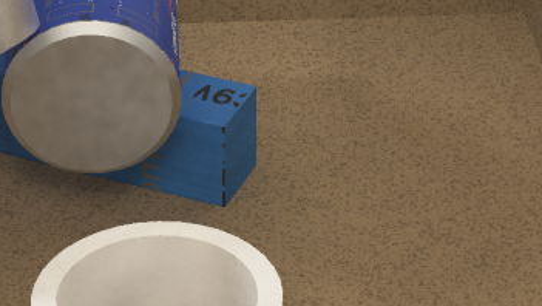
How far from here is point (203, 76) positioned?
0.832 meters

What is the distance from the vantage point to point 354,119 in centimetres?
88.4

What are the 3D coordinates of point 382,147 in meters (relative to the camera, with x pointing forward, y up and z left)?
(0.864, 0.003, -0.052)

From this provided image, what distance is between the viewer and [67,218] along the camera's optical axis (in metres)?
0.816

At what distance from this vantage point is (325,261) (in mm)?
791

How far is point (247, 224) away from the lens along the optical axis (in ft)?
2.666

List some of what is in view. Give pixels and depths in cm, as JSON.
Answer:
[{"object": "can", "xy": [96, 45], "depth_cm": 74.1}]

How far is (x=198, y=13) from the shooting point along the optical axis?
957 millimetres

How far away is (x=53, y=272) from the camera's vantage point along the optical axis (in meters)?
0.705

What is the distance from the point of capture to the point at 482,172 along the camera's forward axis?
2.780 ft
